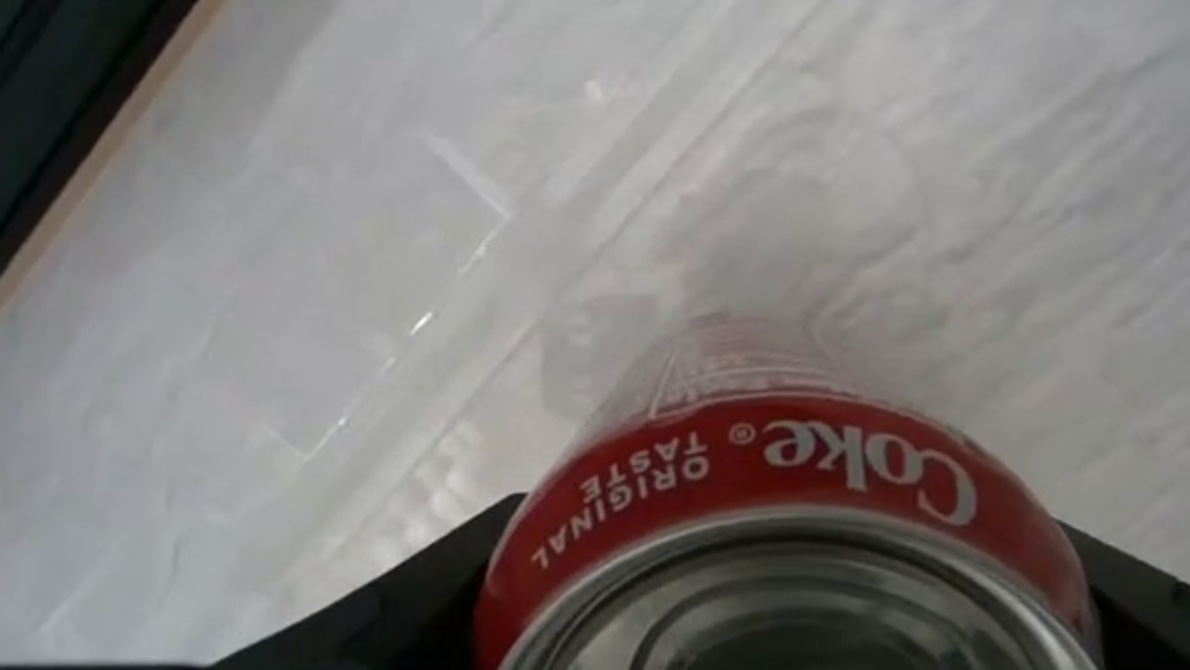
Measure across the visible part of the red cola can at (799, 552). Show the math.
Real size ≈ 5.7 cm
Endpoints: (496, 552), (1074, 552)
Size in pixels = 1074 − 496 = 578 px
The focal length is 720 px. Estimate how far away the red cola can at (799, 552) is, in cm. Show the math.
Distance = focal length × real size ÷ size in pixels = 720 × 5.7 ÷ 578 = 7.1 cm
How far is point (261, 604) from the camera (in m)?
0.20
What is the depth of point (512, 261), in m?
0.17
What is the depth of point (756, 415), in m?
0.07
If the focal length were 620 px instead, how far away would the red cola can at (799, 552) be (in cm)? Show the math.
Distance = focal length × real size ÷ size in pixels = 620 × 5.7 ÷ 578 = 6.1 cm
